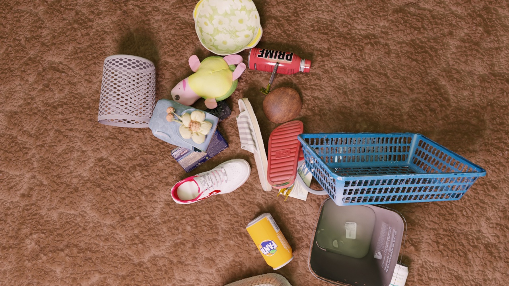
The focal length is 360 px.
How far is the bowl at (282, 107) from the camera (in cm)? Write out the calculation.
Edge pixels: (262, 105), (302, 105)
True span across the line of sight ≈ 11.2 cm
Span in pixels = 302 - 262 = 40 px
Distance = focal length * true span / span in pixels = 360 * 11.2 / 40 = 100.8 cm
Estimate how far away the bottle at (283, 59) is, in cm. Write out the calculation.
Edge pixels: (248, 58), (310, 66)
True span across the line of sight ≈ 18.1 cm
Span in pixels = sqrt((310 - 248)^2 + (66 - 58)^2) = 63 px
Distance = focal length * true span / span in pixels = 360 * 18.1 / 63 = 103.4 cm
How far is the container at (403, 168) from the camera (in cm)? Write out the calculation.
Edge pixels: (308, 168), (484, 170)
True span across the line of sight ≈ 42.3 cm
Span in pixels = sqrt((484 - 308)^2 + (170 - 168)^2) = 176 px
Distance = focal length * true span / span in pixels = 360 * 42.3 / 176 = 86.5 cm
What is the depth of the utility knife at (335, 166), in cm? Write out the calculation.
Edge pixels: (337, 140), (338, 185)
True span across the line of sight ≈ 12.7 cm
Span in pixels = sqrt((338 - 337)^2 + (185 - 140)^2) = 45 px
Distance = focal length * true span / span in pixels = 360 * 12.7 / 45 = 101.6 cm
